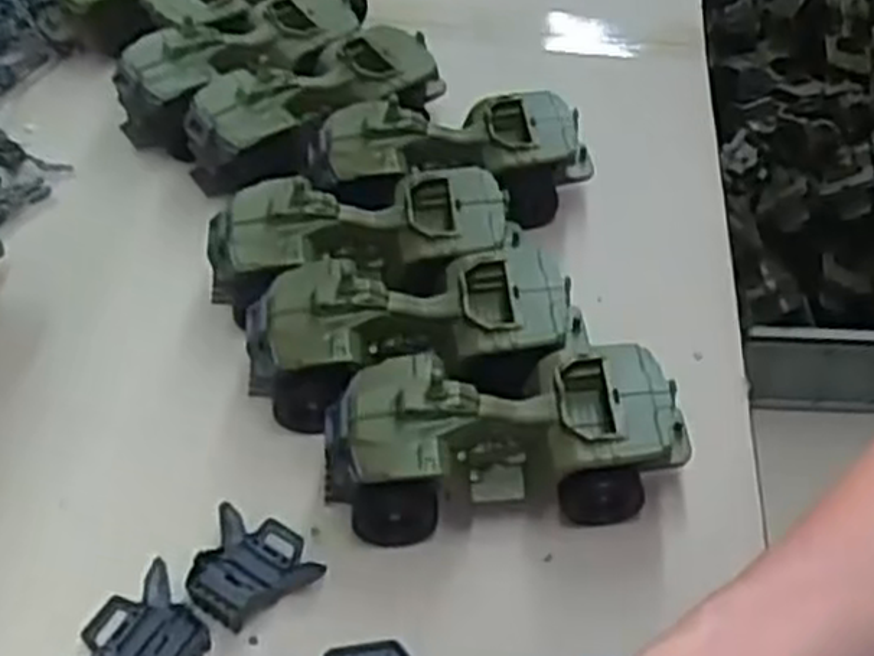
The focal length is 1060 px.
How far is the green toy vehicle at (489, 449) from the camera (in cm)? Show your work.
Edge pixels: (325, 463), (687, 426)
Physical size ≈ 20.0 cm
Apparent size = √((687 − 325)² + (463 − 426)²) = 364 px
Distance from the camera = focal length × physical size ÷ apparent size = 1060 × 20.0 ÷ 364 = 58.2 cm
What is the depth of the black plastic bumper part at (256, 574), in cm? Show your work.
Edge pixels: (219, 505), (324, 574)
Physical size ≈ 6.6 cm
Apparent size = √((324 − 219)² + (574 − 505)²) = 126 px
Distance from the camera = focal length × physical size ÷ apparent size = 1060 × 6.6 ÷ 126 = 55.5 cm
